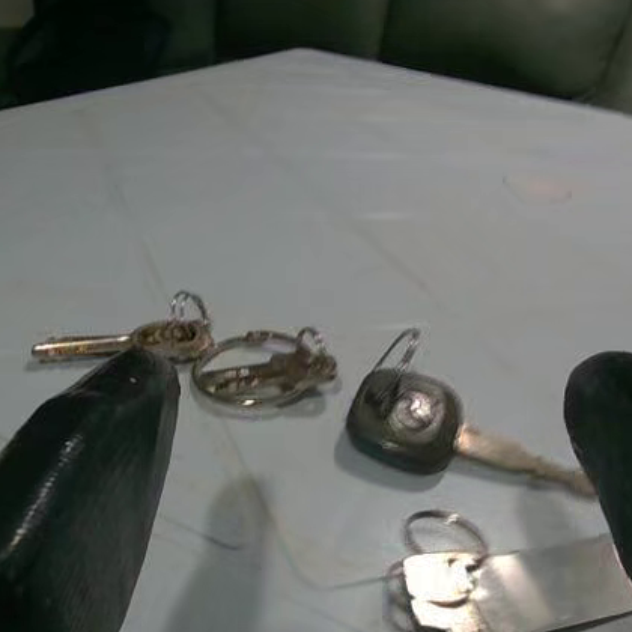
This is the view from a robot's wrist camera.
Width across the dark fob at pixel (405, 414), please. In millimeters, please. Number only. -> 32
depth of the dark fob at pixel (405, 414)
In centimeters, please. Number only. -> 18.3
